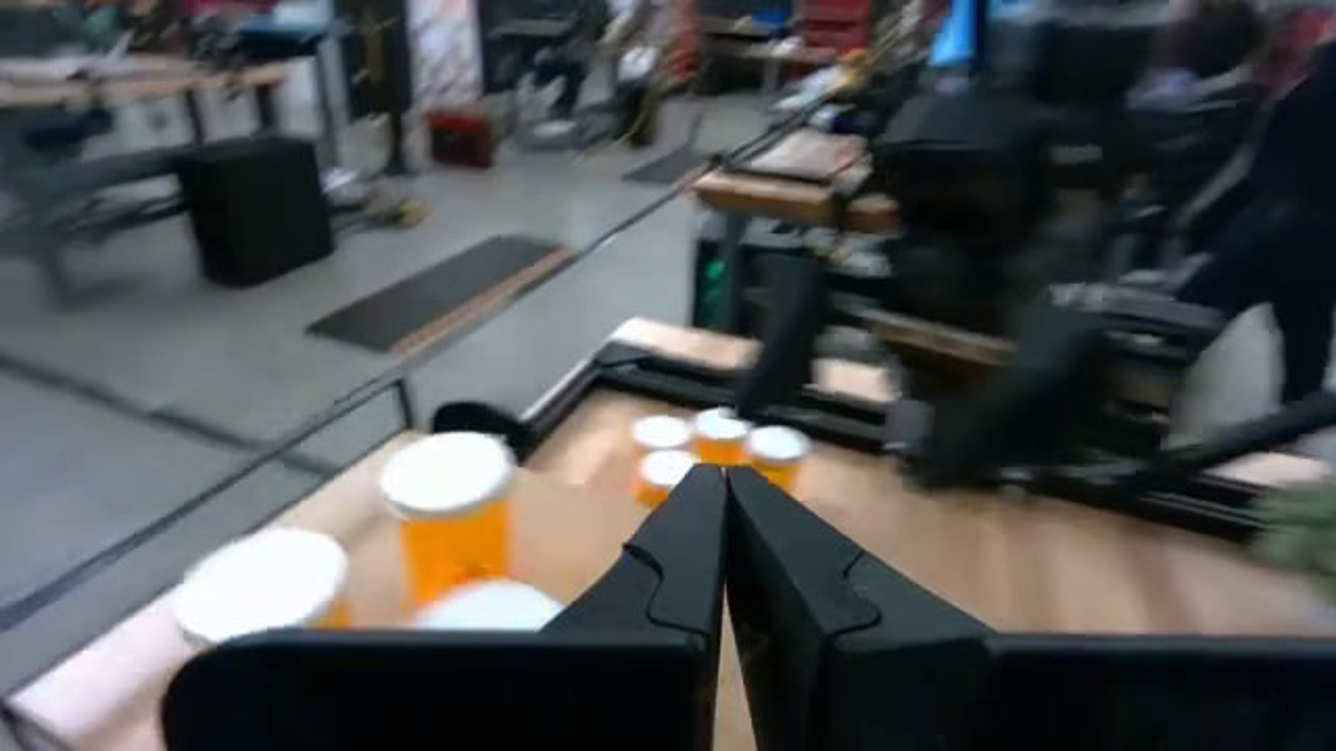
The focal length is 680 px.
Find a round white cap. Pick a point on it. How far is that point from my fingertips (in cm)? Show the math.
Where the fingertips would meet: pixel (734, 499), depth ~ 11.0 cm
Round white cap: pixel (660, 434), depth ~ 54.3 cm
Forward = object depth - fingertip depth = 54.3 - 11.0 = 43.3 cm
Right of the fingertips ~ -1.9 cm
Down from the fingertips ~ 2.4 cm
Straight-line distance = sqrt(forward**2 + right**2 + down**2) = sqrt(43.3**2 + (-1.9)**2 + 2.4**2) = 43.4 cm
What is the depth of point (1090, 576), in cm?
52.2
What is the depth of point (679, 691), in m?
0.035
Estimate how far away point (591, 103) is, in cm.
508.8
